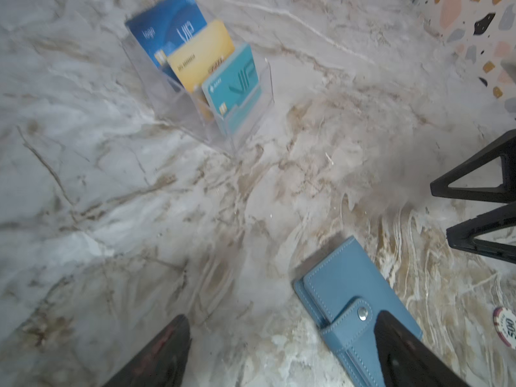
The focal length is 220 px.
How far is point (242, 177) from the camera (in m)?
0.233
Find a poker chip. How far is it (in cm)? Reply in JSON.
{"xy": [510, 328], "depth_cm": 24.5}
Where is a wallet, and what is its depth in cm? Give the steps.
Position in the image: (344, 292)
Opposite edges: (324, 342), (394, 291)
Apparent size = √((394 − 324)² + (342 − 291)²) = 87 px
Actual size ≈ 8.1 cm
Depth = focal length × actual size / apparent size = 220 × 8.1 / 87 = 20.5 cm
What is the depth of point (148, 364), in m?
0.069
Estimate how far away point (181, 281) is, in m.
0.180
